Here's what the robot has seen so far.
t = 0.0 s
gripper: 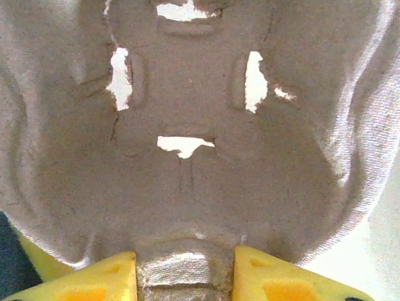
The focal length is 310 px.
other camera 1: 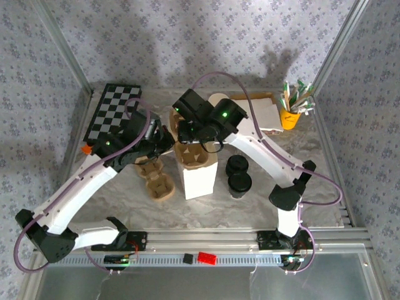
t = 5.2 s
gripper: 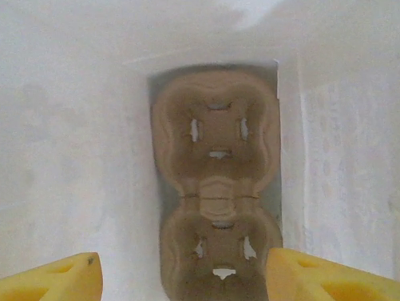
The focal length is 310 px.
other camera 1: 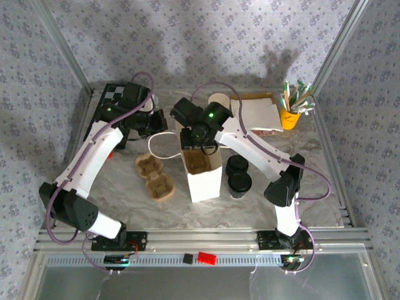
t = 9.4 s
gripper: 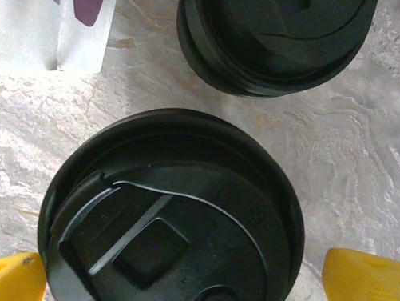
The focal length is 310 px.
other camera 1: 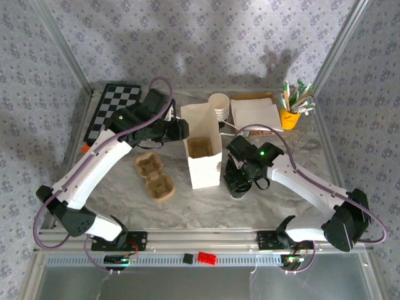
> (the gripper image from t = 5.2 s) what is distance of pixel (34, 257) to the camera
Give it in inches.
4
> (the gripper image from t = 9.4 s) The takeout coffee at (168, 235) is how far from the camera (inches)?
3
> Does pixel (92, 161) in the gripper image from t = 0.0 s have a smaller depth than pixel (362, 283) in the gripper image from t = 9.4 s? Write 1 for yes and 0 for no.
0
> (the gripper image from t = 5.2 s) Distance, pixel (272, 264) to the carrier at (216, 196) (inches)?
7
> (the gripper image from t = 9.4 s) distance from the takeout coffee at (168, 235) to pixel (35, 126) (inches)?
6
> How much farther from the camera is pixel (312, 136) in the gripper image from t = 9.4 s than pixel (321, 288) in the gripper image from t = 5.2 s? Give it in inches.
6
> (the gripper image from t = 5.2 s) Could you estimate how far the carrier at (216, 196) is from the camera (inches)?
11
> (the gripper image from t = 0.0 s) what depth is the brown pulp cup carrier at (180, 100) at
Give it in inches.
4
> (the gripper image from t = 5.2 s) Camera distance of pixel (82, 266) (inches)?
3
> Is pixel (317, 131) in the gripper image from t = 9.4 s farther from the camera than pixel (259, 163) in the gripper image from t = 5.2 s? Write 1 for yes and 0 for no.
0
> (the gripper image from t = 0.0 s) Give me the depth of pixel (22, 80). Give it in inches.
3
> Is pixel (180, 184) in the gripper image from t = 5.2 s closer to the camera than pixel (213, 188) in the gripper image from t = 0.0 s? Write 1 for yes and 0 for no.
0
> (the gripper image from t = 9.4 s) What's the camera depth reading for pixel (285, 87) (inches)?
6
